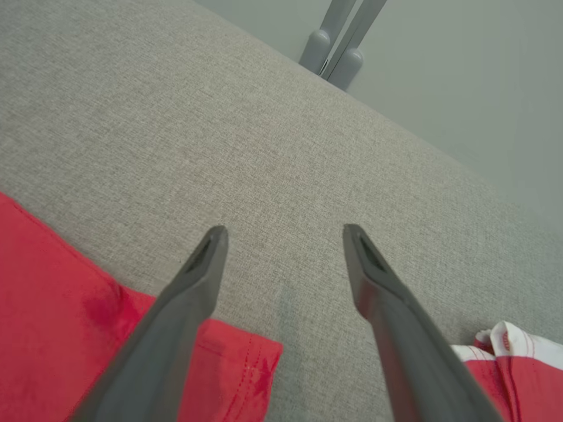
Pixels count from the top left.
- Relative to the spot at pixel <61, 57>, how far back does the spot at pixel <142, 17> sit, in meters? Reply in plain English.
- The spot at pixel <142, 17> is farther by 0.044 metres.
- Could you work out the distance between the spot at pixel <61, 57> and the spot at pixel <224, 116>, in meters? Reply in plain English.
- Just about 0.113 metres.
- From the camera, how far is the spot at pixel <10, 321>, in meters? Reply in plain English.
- Estimated at 0.116 metres.
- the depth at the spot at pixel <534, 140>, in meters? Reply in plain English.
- About 0.509 metres from the camera.
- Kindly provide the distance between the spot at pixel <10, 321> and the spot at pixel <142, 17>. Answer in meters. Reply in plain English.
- It's about 0.232 metres.
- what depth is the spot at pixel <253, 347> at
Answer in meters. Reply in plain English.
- I'd say 0.141 metres.
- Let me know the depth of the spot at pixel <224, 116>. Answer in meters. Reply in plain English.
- 0.207 metres from the camera.
